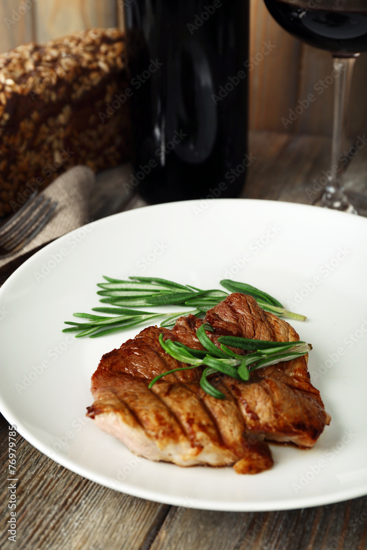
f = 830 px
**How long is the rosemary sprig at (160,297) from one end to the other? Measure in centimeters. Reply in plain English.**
around 13.2 centimeters

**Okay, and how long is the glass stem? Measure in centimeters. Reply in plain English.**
Around 10.6 centimeters, longest side.

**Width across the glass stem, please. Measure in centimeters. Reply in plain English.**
0.9 centimeters

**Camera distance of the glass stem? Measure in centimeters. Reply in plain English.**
Estimated at 58.4 centimeters.

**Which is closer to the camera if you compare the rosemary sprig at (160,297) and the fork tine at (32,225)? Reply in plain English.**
The rosemary sprig is closer to the camera.

